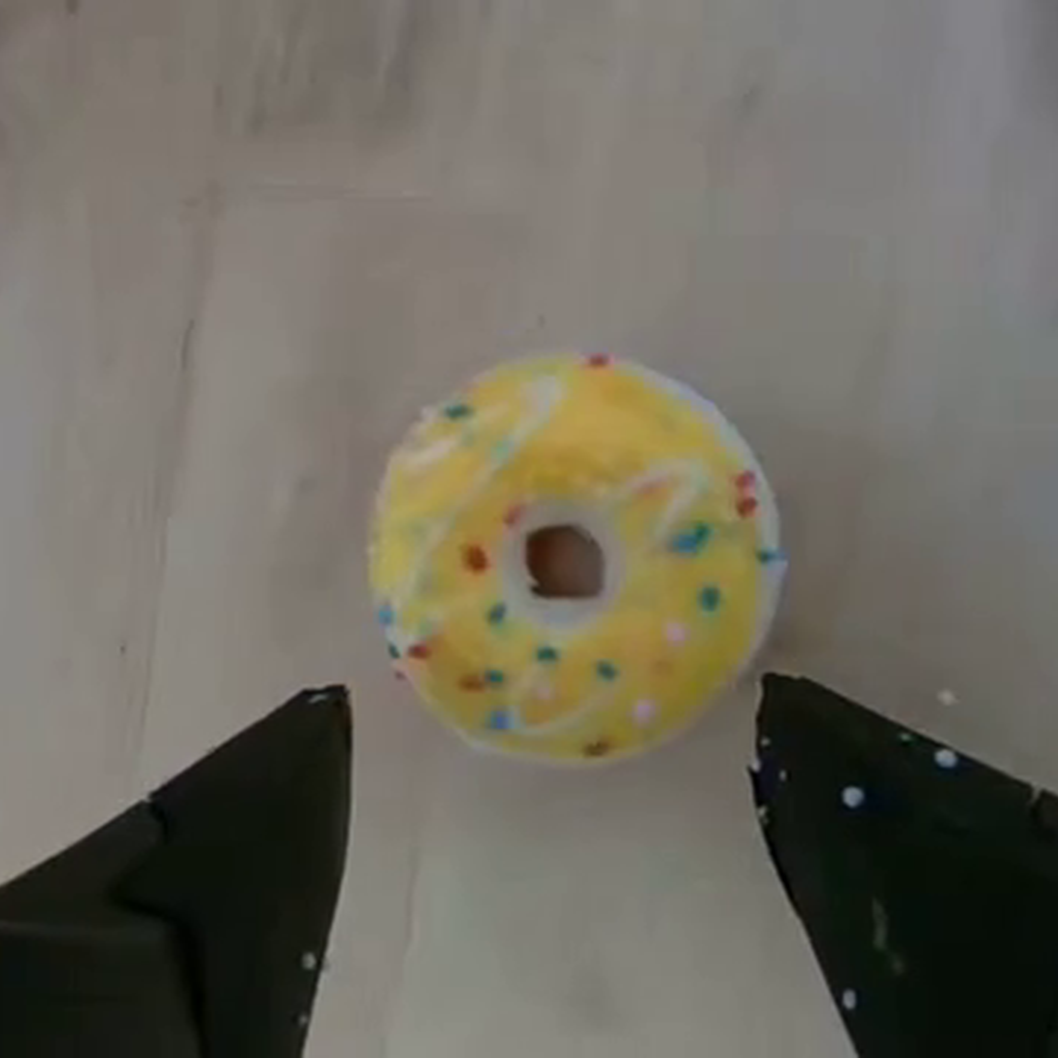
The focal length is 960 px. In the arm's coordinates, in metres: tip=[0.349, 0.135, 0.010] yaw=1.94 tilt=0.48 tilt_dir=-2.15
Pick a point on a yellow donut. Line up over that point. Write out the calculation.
Yellow donut: pixel (577, 442)
Where the gripper would land: (546, 706)
Offset right in the picture: about 0.005 m
Offset up in the picture: about 0.030 m
Picture right, in the arm's axes = (cos(yaw), sin(yaw)) = (cos(1.94), sin(1.94)) = (-0.361, 0.933)
Picture up, in the arm's axes = (-sin(yaw), cos(yaw)) = (-0.933, -0.361)
Move = offset right * picture right + offset up * picture up = 0.005 * (-0.361, 0.933) + 0.030 * (-0.933, -0.361) = (-0.030, -0.006) m
Target = tip + move = (0.349, 0.135) + (-0.030, -0.006) = (0.319, 0.129) m
Length of the move = sqrt((-0.030)^2 + (-0.006)^2) = 0.031 m
Lined up to begin with (within 0.02 m)? 0.031 >= 0.02, so no
